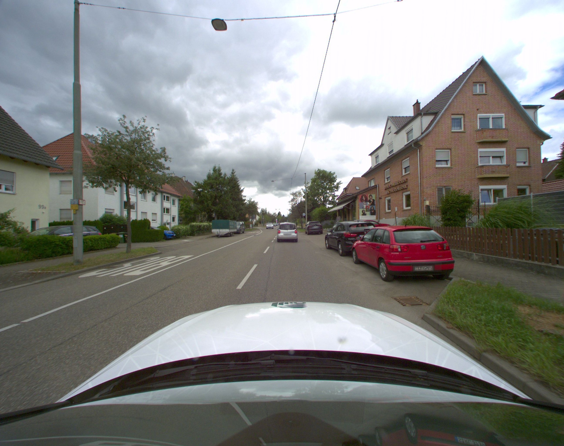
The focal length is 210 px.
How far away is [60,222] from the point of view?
58.1 ft

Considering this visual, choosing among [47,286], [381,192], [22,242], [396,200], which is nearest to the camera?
[47,286]

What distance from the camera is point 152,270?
7078 mm

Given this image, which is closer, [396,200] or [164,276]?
[164,276]

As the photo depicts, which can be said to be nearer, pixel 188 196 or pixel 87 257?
pixel 87 257

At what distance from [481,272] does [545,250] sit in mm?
2174

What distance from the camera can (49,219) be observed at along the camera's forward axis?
14.5m

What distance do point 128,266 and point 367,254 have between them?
894 centimetres

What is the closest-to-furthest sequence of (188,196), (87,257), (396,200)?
(87,257) → (396,200) → (188,196)

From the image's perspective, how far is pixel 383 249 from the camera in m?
5.47

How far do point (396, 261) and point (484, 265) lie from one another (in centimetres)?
356

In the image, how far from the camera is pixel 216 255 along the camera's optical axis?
402 inches

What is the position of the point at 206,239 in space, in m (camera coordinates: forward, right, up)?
(21.48, -8.13, -1.80)

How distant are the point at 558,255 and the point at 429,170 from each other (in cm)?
1428

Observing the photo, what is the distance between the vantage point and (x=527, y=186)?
17494 millimetres

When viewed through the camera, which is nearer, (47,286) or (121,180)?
(47,286)

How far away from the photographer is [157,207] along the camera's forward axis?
30807 millimetres

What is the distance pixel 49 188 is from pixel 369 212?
94.2ft

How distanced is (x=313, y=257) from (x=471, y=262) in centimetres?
537

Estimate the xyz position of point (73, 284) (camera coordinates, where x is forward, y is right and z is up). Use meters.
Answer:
(5.56, -5.59, -1.64)

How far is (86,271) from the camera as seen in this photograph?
7544 mm

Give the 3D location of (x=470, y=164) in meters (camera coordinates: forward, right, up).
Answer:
(17.40, 15.24, 4.69)

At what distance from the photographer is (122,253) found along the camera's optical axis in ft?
34.5
